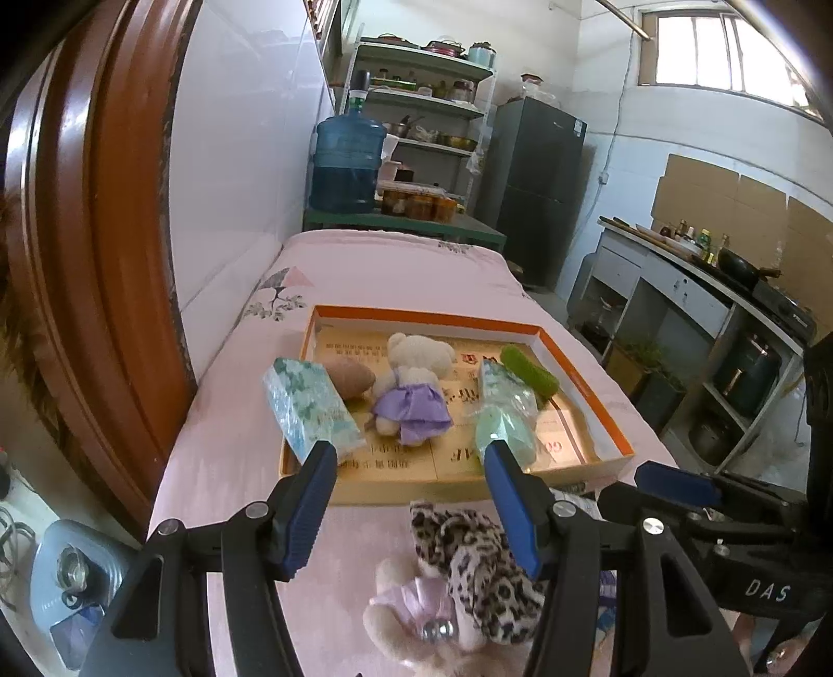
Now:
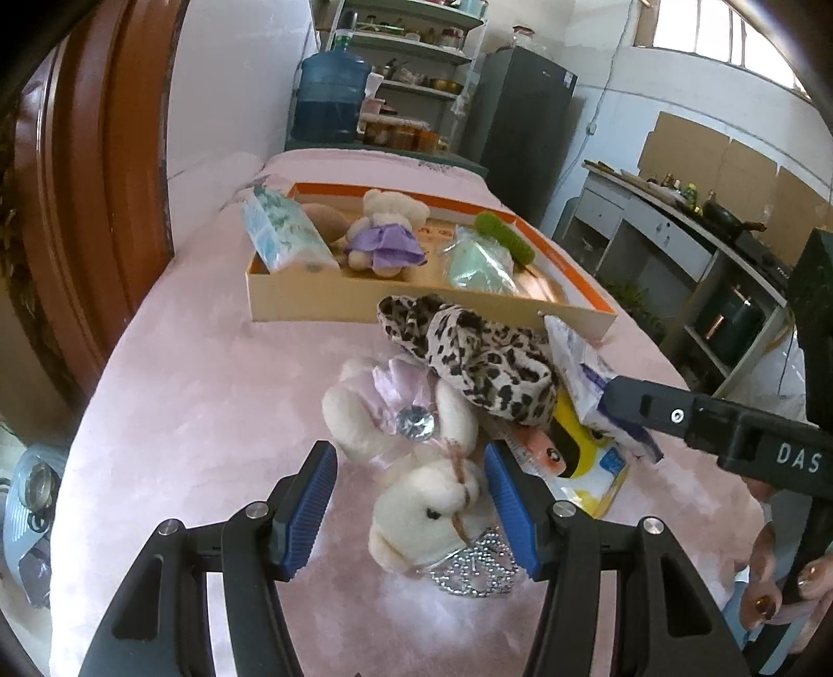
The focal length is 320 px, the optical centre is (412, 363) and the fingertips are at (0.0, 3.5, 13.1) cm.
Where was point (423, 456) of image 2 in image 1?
[445, 654]
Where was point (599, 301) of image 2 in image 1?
[621, 439]
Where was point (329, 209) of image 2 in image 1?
[353, 363]
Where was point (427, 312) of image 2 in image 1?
[453, 534]
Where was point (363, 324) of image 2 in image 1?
[395, 508]
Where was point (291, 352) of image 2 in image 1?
[330, 545]
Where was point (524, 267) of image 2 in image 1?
[549, 400]
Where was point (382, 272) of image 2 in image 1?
[410, 443]
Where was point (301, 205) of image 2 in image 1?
[324, 365]
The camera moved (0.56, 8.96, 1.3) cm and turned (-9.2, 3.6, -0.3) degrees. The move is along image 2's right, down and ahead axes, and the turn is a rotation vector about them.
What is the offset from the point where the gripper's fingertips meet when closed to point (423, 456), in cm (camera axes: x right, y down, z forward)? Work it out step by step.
In image 1: (445, 654)
Lens distortion: too large to triangulate
Depth ~ 11.1 cm
Right of the camera = (x - centre x) * depth / focal length = (423 - 412) * 11.1 / 320 = 0.4 cm
Down from the camera = (y - centre y) * depth / focal length = (456 - 363) * 11.1 / 320 = 3.2 cm
From the fingertips = (right, down, depth) - fingertips = (0.4, 3.2, 11.1) - (0.0, 3.5, 13.1) = (0.4, -0.3, -2.0) cm
Between the fingers? yes
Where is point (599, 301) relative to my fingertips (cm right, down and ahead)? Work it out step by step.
In image 1: (621, 439)
Lens distortion: too large to triangulate
Depth ~ 26.8 cm
Right of the camera ~ 18.1 cm
Down from the camera ~ -6.0 cm
From the fingertips = (right, down, depth) - fingertips = (18.1, -6.0, 26.8) - (0.0, 3.5, 13.1) = (18.1, -9.5, 13.7) cm
Between the fingers? no
